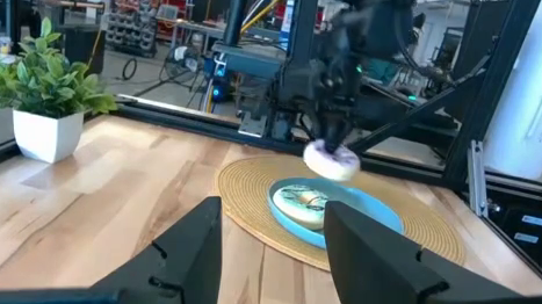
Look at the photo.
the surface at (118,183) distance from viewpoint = 40.4 centimeters.
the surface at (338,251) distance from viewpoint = 9.6 centimeters.
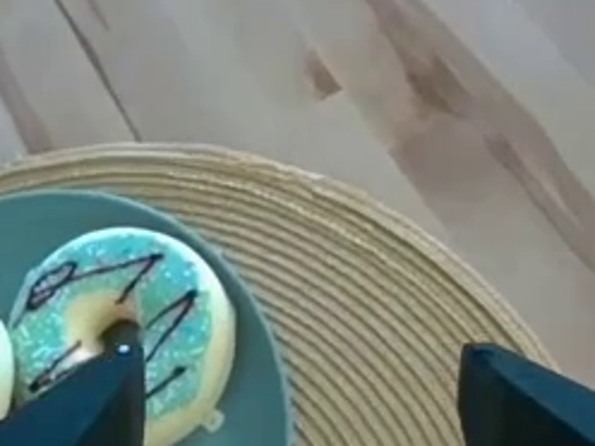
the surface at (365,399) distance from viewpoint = 28.6 centimeters.
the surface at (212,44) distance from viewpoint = 35.2 centimeters.
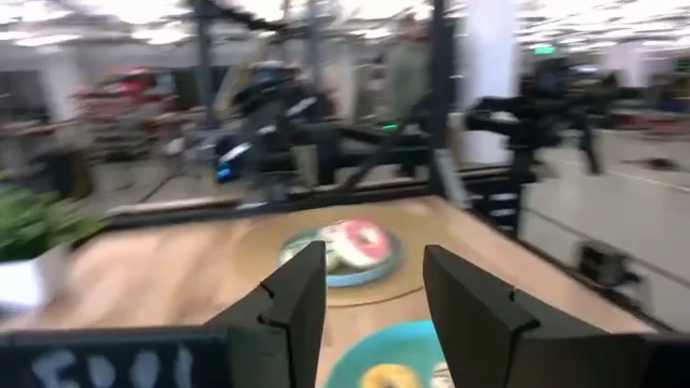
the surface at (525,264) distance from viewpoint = 42.8 centimeters.
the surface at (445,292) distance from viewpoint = 8.8 centimeters.
